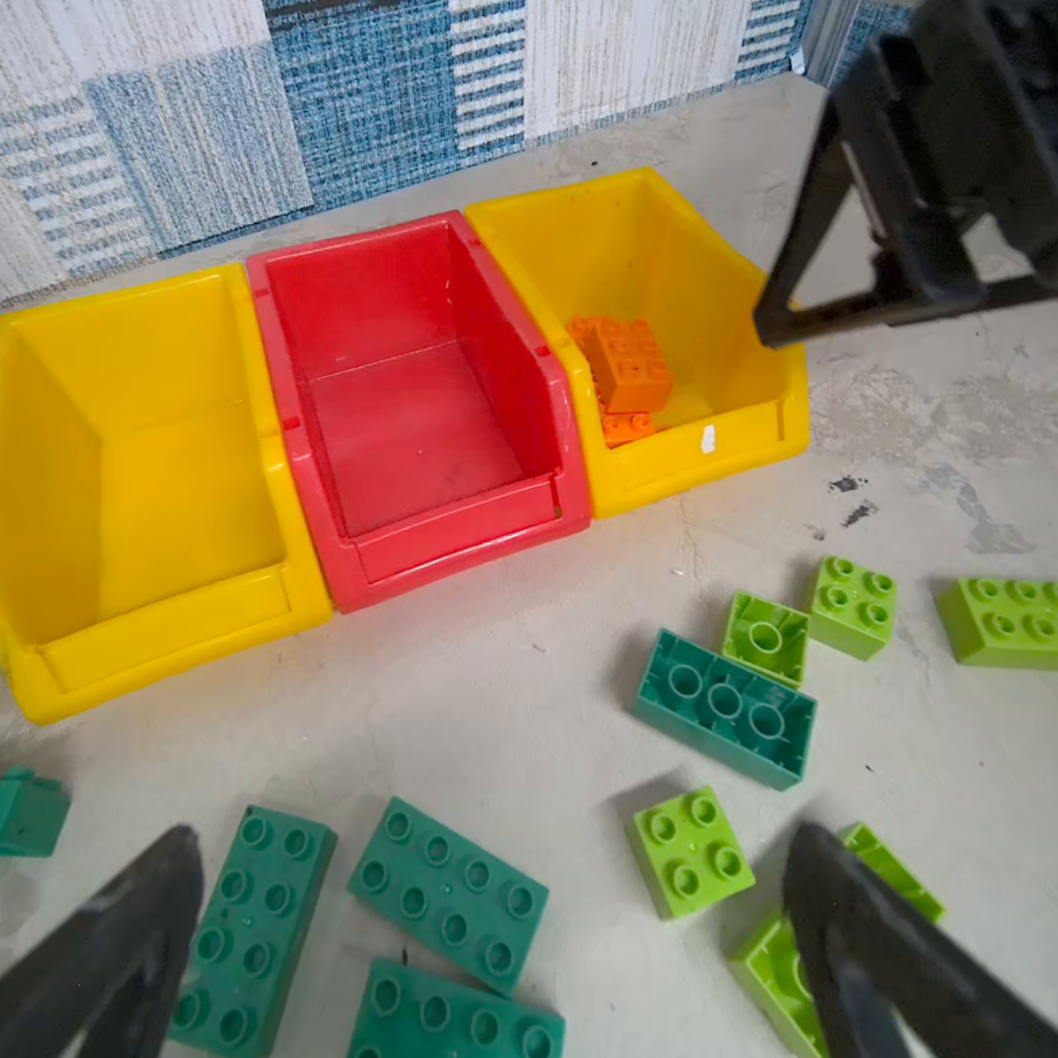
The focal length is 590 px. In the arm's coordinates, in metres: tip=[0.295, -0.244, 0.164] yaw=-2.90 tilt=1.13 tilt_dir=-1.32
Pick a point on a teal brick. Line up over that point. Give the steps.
Teal brick: pixel (464, 901)
Where the gripper would land: (494, 934)
Offset right in the image: about -0.010 m
Offset up in the image: about 0.009 m
Image right, in the arm's axes = (cos(yaw), sin(yaw)) = (cos(-2.90), sin(-2.90)) = (-0.971, -0.239)
Image up, in the arm's axes = (-sin(yaw), cos(yaw)) = (0.239, -0.971)
Move = offset right * image right + offset up * image up = -0.010 * (-0.971, -0.239) + 0.009 * (0.239, -0.971) = (0.012, -0.006) m
Target = tip + move = (0.295, -0.244) + (0.012, -0.006) = (0.307, -0.250) m
Distance to move = sqrt(0.012^2 + (-0.006)^2) = 0.013 m
Lined up before the move (within 0.02 m)? 0.013 < 0.02, so yes
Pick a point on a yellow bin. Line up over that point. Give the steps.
Yellow bin: pixel (129, 560)
Where the gripper would land: (494, 934)
Offset right in the image: about -0.182 m
Offset up in the image: about 0.149 m
Image right, in the arm's axes = (cos(yaw), sin(yaw)) = (cos(-2.90), sin(-2.90)) = (-0.971, -0.239)
Image up, in the arm's axes = (-sin(yaw), cos(yaw)) = (0.239, -0.971)
Move = offset right * image right + offset up * image up = -0.182 * (-0.971, -0.239) + 0.149 * (0.239, -0.971) = (0.212, -0.101) m
Target = tip + move = (0.295, -0.244) + (0.212, -0.101) = (0.507, -0.345) m
Distance to move = sqrt(0.212^2 + (-0.101)^2) = 0.235 m
Lined up before the move (within 0.02 m)? 0.235 >= 0.02, so no
